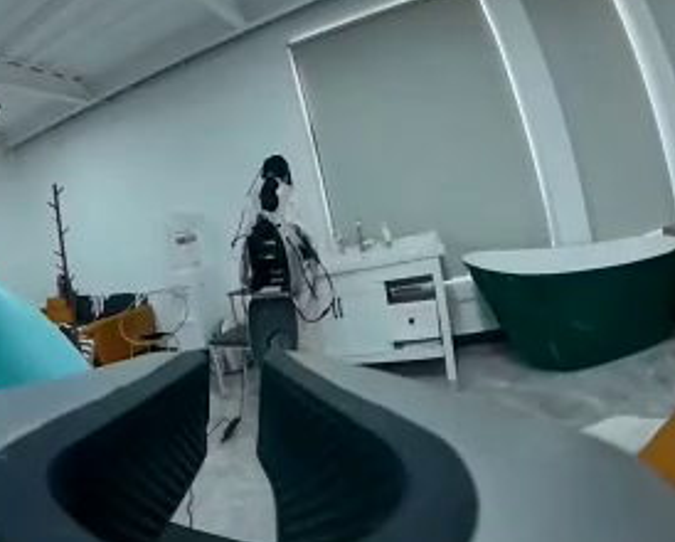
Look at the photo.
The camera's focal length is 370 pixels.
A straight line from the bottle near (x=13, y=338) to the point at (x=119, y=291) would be 3.68 m long.
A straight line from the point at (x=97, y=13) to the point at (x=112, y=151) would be 1.51 m long.
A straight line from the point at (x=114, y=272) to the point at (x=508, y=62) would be 3.81 m long.
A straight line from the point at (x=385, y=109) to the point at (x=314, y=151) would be 0.61 m long.
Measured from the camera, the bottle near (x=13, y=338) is 0.16 m away.
